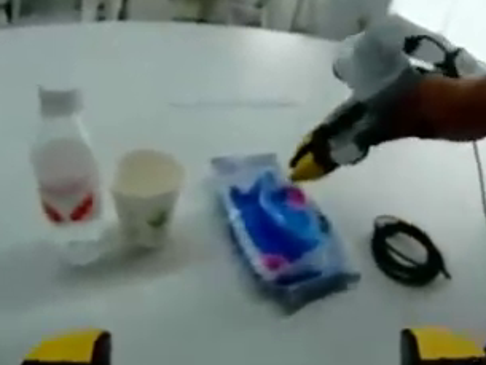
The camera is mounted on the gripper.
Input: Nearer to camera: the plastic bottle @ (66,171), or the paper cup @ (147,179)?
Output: The plastic bottle, I think.
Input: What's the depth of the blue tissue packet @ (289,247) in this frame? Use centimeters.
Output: It's 34.4 cm away.
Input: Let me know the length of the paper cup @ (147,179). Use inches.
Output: My estimate is 3.7 in.
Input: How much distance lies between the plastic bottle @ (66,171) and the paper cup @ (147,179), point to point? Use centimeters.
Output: My estimate is 9.2 cm.
